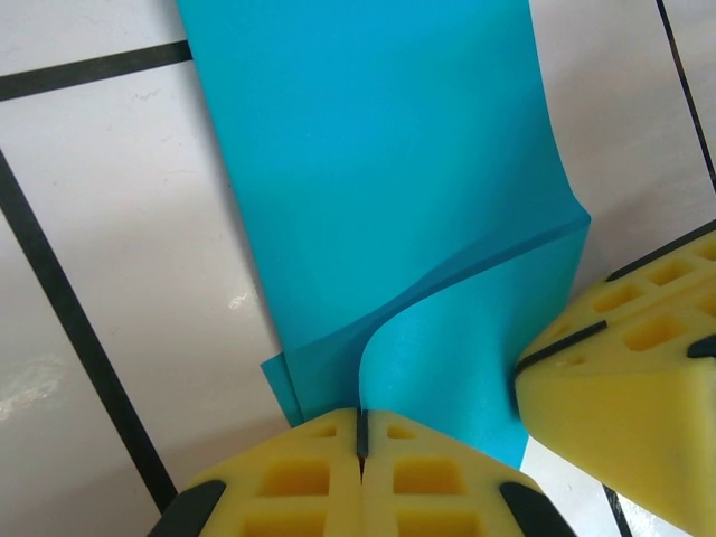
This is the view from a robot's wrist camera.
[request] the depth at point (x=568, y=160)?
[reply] Around 13.0 cm
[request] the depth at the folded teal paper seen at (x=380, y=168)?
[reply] Around 10.1 cm
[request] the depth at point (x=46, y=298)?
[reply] Around 7.5 cm
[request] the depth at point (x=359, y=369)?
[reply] Around 9.4 cm
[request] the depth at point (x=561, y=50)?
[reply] Around 13.1 cm
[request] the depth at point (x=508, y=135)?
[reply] Around 11.9 cm
